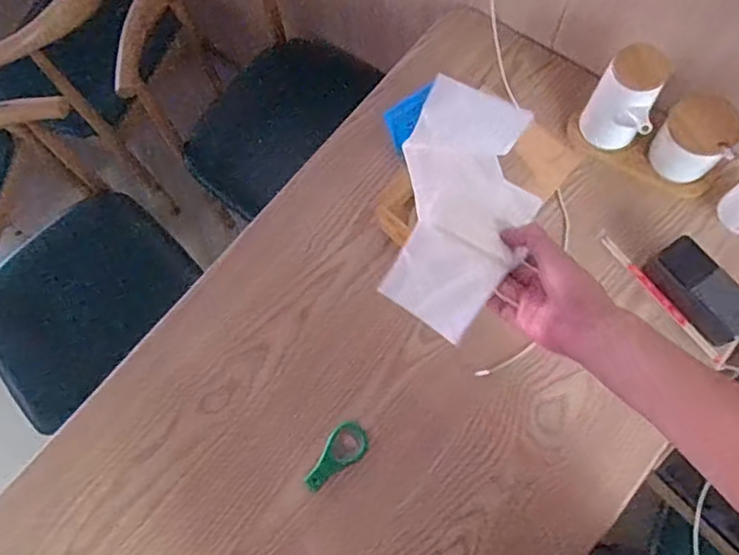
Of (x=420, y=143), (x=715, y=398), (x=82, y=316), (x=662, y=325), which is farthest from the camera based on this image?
(x=82, y=316)

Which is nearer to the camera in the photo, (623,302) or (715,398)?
(715,398)

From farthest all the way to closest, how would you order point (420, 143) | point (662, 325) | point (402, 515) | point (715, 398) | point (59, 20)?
point (59, 20) > point (662, 325) > point (402, 515) > point (420, 143) > point (715, 398)

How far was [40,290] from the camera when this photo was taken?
3.283 ft

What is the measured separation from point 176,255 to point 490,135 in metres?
0.739

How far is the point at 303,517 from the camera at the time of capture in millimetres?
661

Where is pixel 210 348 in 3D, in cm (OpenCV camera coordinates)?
(-19.6, 8.8, 71.9)

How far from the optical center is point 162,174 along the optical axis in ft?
4.174

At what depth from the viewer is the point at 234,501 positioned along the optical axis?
66.0cm

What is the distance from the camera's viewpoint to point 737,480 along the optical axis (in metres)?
0.410

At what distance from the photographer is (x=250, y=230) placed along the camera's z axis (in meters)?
0.743

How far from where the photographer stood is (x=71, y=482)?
2.160ft

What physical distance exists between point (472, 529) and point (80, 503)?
0.442 metres

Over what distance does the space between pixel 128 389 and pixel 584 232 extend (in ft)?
1.961

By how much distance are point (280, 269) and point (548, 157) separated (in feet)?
1.142

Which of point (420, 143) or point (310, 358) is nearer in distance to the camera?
point (420, 143)

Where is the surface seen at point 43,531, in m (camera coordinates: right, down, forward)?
(-0.362, 0.281, 0.639)

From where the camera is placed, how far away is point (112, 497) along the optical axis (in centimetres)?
65.5

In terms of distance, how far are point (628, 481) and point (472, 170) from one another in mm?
401

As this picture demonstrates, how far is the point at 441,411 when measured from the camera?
0.692m

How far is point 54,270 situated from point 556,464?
0.868 meters

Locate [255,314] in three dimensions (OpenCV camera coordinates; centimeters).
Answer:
(-14.4, 4.7, 73.4)

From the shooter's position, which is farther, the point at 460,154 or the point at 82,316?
the point at 82,316
